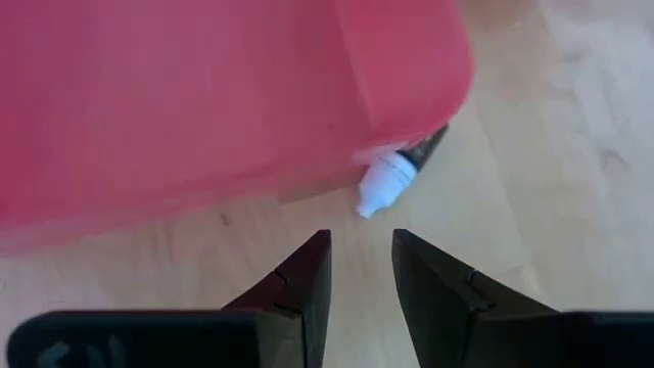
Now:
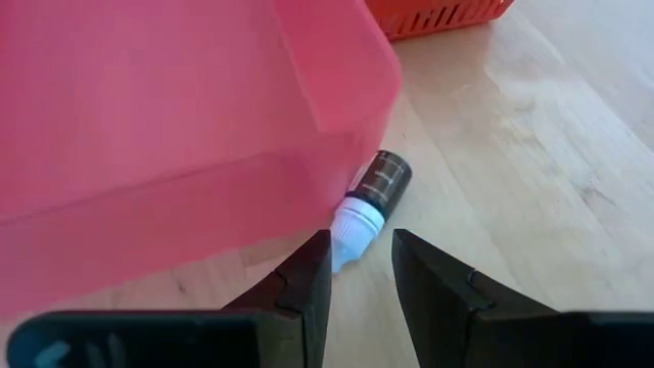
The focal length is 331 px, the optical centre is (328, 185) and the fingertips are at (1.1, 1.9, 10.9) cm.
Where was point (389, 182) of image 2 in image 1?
[426, 139]
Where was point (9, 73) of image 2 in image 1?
out of view
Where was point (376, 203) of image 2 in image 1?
[411, 159]
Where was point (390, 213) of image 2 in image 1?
[422, 165]
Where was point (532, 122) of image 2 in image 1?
[576, 73]
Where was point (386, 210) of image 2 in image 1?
[419, 163]
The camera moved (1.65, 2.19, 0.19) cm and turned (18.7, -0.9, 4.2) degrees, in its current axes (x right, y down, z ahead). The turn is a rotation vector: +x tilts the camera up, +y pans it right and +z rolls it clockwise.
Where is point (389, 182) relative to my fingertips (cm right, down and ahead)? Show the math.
Same point in image 1: (426, 139)
Lens distortion: small
Corrected for the turn = (426, 139) rotated by (-18.7, 0.9, -4.2) degrees = (433, 241)
Parallax in y = 241 − 182 = 59 px
Pixels from centre = 241 − 185 = 56 px
Depth = (focal length × move down − pixels from centre × move ahead) ÷ parallax = (331 × 2.19 − 56 × 0.19) ÷ 59 = (724.89 − 10.64) ÷ 59 = 714.25 ÷ 59 = 12.1 cm
Right of the camera = (x − centre x) × depth ÷ focal length = (389 − 328) × 12.1 ÷ 331 = 2.2 cm
Down from the camera = (y − centre y) × depth ÷ focal length = (182 − 185) × 12.1 ÷ 331 = -0.1 cm
Offset = (right, down, depth) − fingertips = (2.2, -0.1, 12.1) − (1.1, 1.9, 10.9) = (1.1, -2.0, 1.2) cm
Between the fingers? no
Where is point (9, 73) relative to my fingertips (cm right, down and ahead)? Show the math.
Same point in image 1: out of view, so can't triangulate
Depth by eye ≈ 16.9 cm
Right of the camera ≈ -16.5 cm
Down from the camera ≈ -5.8 cm
Offset = (right, down, depth) − fingertips = (-16.5, -5.8, 16.9) − (1.1, 1.9, 10.9) = (-17.6, -7.7, 6.0) cm
Between the fingers? no
